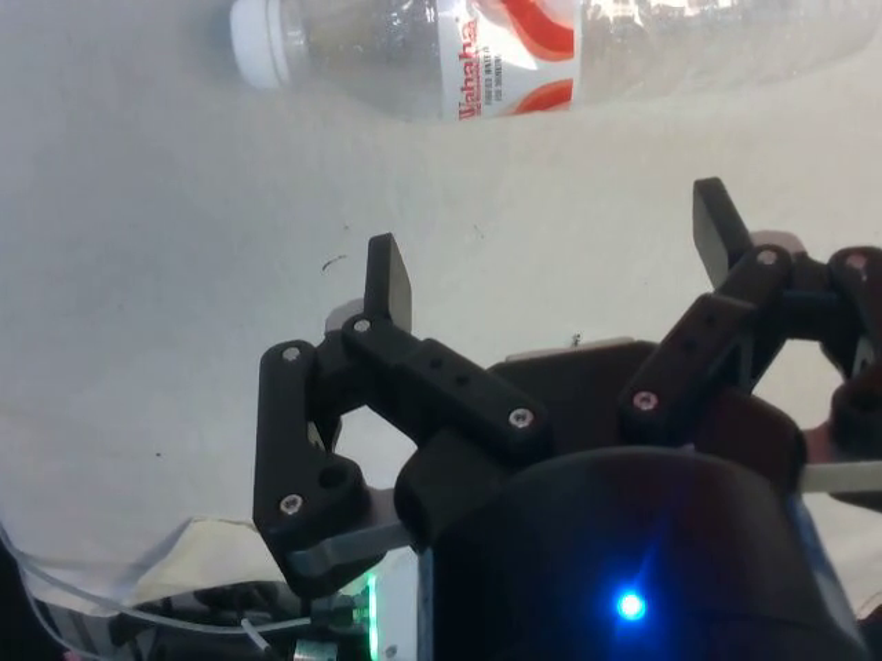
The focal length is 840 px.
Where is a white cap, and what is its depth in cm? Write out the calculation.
Position in the image: (258, 62)
Edge pixels: (233, 47), (283, 41)
Size in the image = √((283 - 233)² + (47 - 41)²) = 50 px
True size ≈ 1.8 cm
Depth = focal length · true size / size in the image = 840 · 1.8 / 50 = 30.2 cm
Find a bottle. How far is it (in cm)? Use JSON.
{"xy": [458, 61], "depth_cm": 28.9}
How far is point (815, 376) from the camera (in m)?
0.548
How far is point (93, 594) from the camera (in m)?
0.692
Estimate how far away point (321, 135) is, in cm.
38.0
